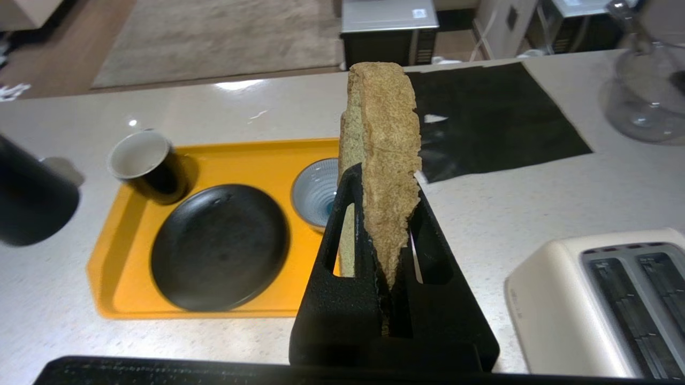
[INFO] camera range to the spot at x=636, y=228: 48.7 centimeters
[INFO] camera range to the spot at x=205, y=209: 54.0 centimeters
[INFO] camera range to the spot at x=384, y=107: 10.7 centimeters
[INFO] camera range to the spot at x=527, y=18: 148.2 centimeters
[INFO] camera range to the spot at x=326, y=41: 212.7 centimeters
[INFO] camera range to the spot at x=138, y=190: 51.8 centimeters
